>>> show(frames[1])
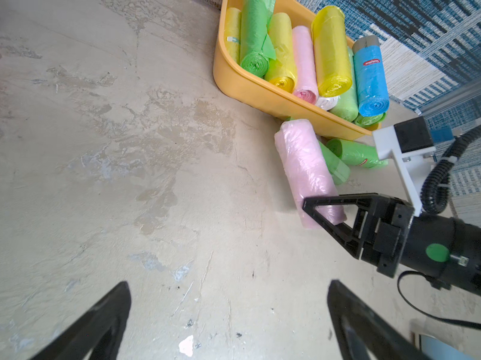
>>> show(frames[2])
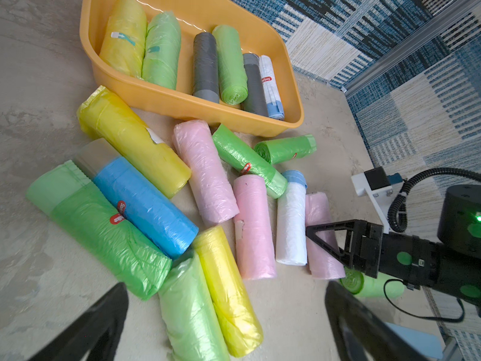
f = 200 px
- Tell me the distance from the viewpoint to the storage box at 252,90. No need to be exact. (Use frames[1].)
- 30 centimetres.
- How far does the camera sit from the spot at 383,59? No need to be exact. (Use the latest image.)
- 64 centimetres.
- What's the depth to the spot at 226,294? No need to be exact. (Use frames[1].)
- 25 centimetres.
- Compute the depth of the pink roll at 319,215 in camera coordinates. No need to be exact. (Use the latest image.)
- 35 centimetres.
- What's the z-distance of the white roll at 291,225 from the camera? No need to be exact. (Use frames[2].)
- 32 centimetres.
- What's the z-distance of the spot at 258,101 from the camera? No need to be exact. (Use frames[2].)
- 37 centimetres.
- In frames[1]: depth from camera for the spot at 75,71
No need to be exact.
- 24 centimetres.
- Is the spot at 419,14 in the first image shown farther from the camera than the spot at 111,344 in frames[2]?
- Yep.
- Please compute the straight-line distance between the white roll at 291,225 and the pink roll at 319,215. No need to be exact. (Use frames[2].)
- 6 centimetres.
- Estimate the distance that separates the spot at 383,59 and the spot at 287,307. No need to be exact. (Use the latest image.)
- 72 centimetres.
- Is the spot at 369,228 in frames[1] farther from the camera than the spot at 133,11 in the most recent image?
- Nope.
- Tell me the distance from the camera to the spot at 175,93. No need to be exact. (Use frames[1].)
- 30 centimetres.
